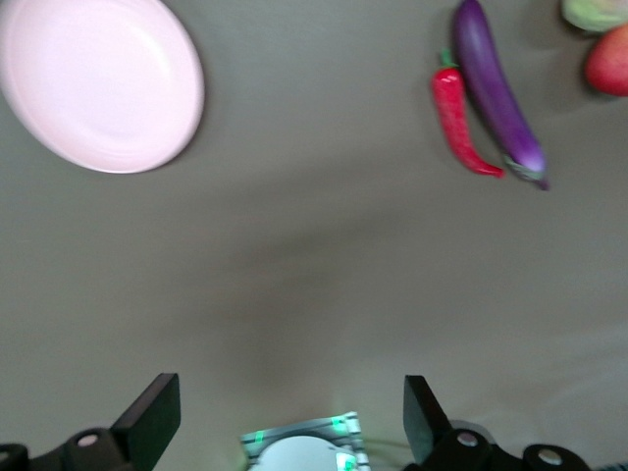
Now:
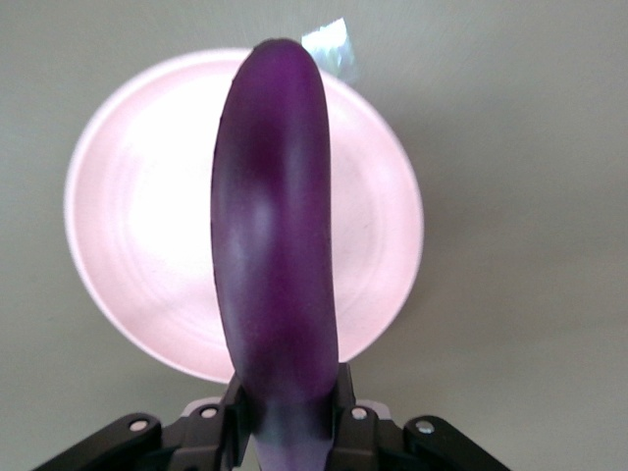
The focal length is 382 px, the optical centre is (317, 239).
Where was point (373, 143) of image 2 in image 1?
[167, 26]
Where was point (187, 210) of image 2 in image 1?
[71, 66]
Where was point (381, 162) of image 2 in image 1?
[173, 37]
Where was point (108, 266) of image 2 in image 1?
[24, 96]
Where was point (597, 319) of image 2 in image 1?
[325, 146]
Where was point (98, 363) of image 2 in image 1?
[25, 173]
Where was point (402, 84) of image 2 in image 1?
out of view
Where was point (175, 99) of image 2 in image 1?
out of view
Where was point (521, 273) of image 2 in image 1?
[274, 114]
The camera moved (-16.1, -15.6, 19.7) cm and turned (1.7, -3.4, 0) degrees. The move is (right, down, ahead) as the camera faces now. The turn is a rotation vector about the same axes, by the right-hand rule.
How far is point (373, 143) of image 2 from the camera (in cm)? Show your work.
In image 1: (167, 26)
Lens distortion: small
Without the rotation = (167, 26) rotated by (-1.7, 3.4, 0) degrees = (195, 45)
Parallax in x = 195 − 373 = -178 px
Pixels from centre = 195 − 317 = -122 px
Depth = (focal length × move right − pixels from centre × move ahead) / parallax = (382 × (-16.1) − (-122) × 19.7) / (-178) = (-6150.2 − (-2403.4)) / (-178) = -3746.8 / (-178) = 21.0 cm
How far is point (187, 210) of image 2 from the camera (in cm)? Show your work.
In image 1: (71, 66)
Lens distortion: small
Without the rotation = (71, 66) rotated by (-1.7, 3.4, 0) degrees = (105, 85)
Parallax in y = 85 − 210 = -125 px
Pixels from centre = 85 − 239 = -154 px
Depth = (focal length × move down − pixels from centre × move ahead) / parallax = (382 × (-15.6) − (-154) × 19.7) / (-125) = (-5959.2 − (-3033.8)) / (-125) = -2925.4 / (-125) = 23.4 cm
